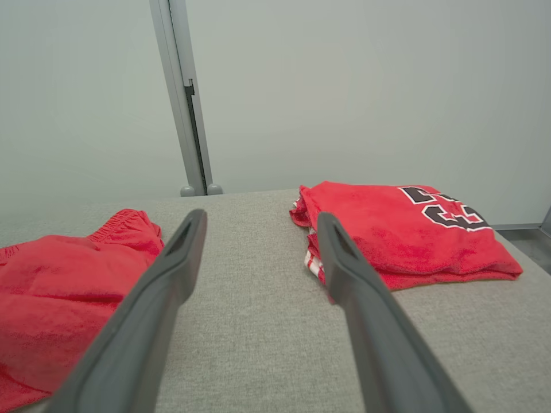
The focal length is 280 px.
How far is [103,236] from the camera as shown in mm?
280

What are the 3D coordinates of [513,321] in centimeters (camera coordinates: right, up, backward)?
(20.1, -9.7, -23.5)

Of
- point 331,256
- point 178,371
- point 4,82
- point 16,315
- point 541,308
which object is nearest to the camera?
point 331,256

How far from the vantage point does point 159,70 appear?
57.8 cm

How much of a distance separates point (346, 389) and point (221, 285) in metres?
0.134

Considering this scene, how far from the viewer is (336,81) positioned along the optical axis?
2.006 feet

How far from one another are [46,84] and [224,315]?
66.6 cm

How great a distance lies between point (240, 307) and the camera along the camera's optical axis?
244mm

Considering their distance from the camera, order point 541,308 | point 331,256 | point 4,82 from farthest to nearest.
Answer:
point 4,82
point 541,308
point 331,256

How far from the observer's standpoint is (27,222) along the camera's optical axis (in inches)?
15.27

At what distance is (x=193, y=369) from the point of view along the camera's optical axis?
7.86 inches

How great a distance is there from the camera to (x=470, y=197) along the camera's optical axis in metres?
0.789

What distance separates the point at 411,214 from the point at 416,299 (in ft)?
0.333

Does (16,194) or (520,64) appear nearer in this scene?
(520,64)

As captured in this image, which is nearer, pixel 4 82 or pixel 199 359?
pixel 199 359

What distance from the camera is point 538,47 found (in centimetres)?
59.6

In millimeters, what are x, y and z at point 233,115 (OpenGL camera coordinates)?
(-96, 212, -637)

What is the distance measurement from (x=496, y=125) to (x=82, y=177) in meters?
1.037

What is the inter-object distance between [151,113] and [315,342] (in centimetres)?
60.1

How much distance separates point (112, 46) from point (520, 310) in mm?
754

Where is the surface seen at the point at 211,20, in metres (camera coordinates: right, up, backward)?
(-0.126, 0.368, -0.538)

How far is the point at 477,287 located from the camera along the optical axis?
0.869 feet
